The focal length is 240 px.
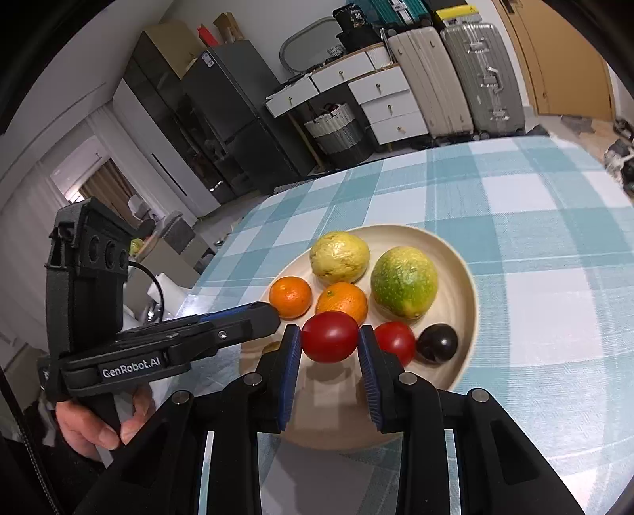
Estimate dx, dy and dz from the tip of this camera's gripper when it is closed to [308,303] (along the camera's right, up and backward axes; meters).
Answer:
(-0.020, 0.010, -0.093)

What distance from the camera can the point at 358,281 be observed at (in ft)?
0.723

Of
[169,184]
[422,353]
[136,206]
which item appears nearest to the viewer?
[422,353]

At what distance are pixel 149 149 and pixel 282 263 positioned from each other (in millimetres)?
3294

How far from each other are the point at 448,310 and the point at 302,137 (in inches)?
74.86

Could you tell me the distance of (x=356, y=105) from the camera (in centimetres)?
140.8

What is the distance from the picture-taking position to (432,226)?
0.748 feet

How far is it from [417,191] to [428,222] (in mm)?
69

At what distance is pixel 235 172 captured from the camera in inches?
86.67

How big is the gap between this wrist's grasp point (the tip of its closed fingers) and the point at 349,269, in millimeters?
84

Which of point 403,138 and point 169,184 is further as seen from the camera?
point 169,184

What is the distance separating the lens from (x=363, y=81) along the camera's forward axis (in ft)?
3.603

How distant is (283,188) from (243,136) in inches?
22.60

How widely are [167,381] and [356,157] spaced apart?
168.0 cm

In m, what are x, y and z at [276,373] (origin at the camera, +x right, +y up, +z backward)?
(-0.019, -0.037, -0.084)

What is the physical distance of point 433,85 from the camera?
953mm

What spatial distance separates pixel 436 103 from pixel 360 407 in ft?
4.969

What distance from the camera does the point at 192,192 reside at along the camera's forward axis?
263.6cm

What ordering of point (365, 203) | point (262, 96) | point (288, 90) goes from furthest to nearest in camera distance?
point (262, 96) → point (288, 90) → point (365, 203)

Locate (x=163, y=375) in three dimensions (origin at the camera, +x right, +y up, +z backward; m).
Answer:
(-0.079, -0.049, -0.089)

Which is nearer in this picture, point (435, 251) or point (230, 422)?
point (230, 422)

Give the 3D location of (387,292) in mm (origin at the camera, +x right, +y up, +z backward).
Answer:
(37, -12, -152)

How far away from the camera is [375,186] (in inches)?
13.20

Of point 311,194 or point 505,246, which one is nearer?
point 505,246

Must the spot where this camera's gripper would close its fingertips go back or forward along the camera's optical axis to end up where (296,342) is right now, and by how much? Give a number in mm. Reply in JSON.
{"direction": "back", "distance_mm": 21}

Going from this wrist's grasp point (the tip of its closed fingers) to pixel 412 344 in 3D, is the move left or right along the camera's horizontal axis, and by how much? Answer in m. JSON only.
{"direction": "right", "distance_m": 0.050}

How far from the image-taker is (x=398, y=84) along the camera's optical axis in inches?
40.94
